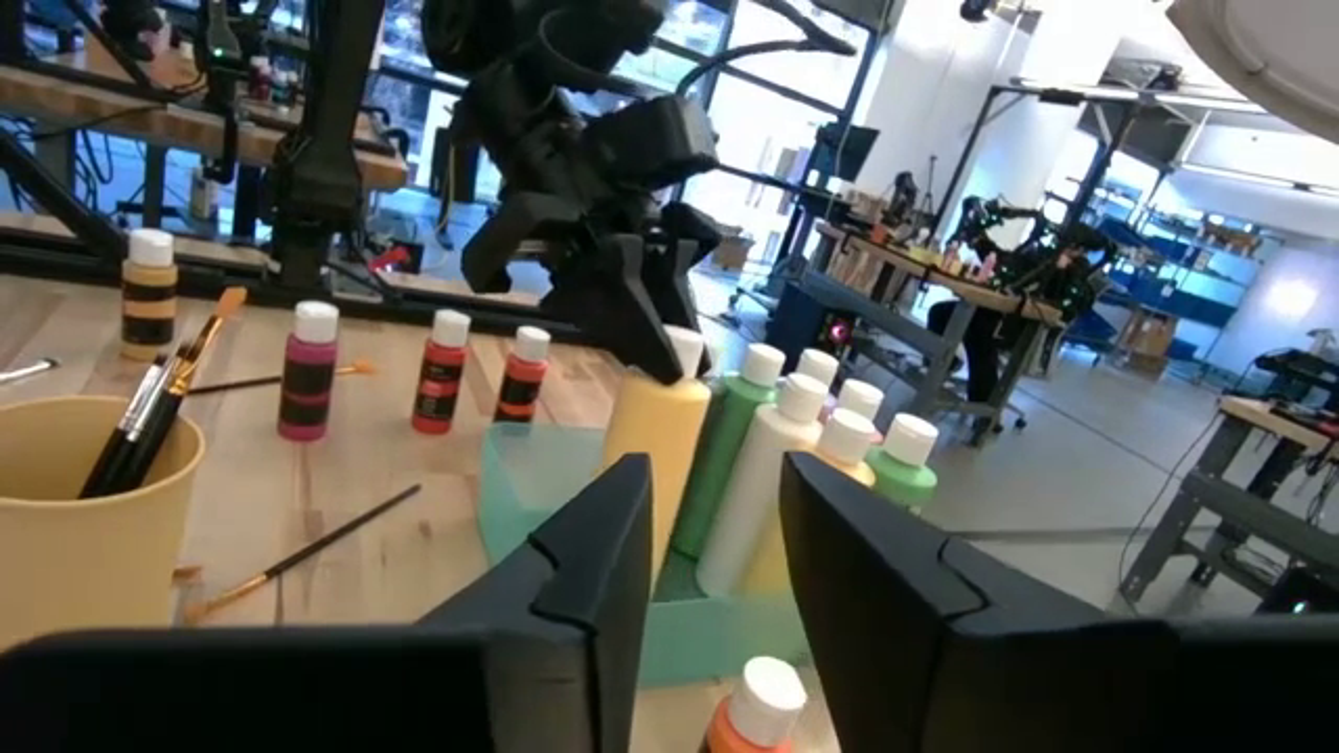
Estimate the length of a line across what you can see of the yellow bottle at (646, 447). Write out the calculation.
Physical size ~ 4.8 cm
Endpoints: (605, 436), (692, 461)
Apparent size = sqrt((692 - 605)**2 + (461 - 436)**2) = 91 px
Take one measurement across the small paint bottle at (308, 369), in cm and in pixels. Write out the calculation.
Physical size ~ 10.2 cm
Endpoints: (300, 439), (317, 302)
Apparent size = sqrt((317 - 300)**2 + (439 - 302)**2) = 138 px
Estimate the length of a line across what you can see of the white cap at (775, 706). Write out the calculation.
Physical size ~ 2.7 cm
Endpoints: (734, 686), (798, 718)
Apparent size = sqrt((798 - 734)**2 + (718 - 686)**2) = 72 px
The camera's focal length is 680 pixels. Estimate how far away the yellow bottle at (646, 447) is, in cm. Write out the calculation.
Depth = focal length * physical size / apparent size = 680 * 4.8 / 91 = 35.9 cm
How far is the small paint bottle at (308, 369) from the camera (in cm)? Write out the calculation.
Depth = focal length * physical size / apparent size = 680 * 10.2 / 138 = 50.3 cm
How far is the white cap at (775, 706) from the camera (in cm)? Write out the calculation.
Depth = focal length * physical size / apparent size = 680 * 2.7 / 72 = 25.5 cm
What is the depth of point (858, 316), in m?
3.603
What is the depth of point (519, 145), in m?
0.368
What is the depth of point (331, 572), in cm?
38.9
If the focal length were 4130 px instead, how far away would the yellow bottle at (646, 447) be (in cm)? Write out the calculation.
Depth = focal length * physical size / apparent size = 4130 * 4.8 / 91 = 217.8 cm
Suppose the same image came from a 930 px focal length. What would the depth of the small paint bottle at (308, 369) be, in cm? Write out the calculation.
Depth = focal length * physical size / apparent size = 930 * 10.2 / 138 = 68.7 cm
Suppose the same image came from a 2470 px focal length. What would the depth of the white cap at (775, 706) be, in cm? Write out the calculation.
Depth = focal length * physical size / apparent size = 2470 * 2.7 / 72 = 92.6 cm
